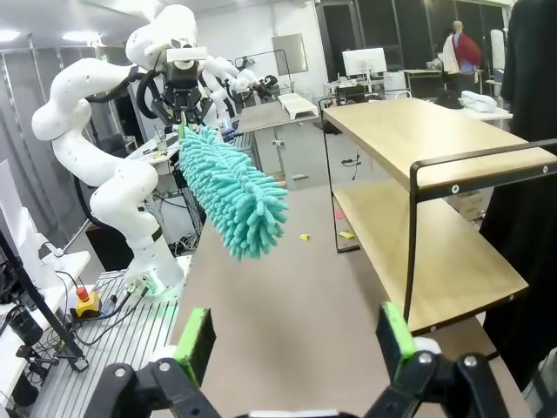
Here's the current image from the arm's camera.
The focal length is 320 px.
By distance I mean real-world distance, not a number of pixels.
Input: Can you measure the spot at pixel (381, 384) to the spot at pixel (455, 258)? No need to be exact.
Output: It comes to 22 cm.
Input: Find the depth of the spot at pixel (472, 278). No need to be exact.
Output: Its depth is about 36 cm.
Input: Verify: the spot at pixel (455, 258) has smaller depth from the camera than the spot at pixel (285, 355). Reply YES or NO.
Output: YES.
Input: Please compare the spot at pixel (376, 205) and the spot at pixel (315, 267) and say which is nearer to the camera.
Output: The nearer one is the spot at pixel (376, 205).
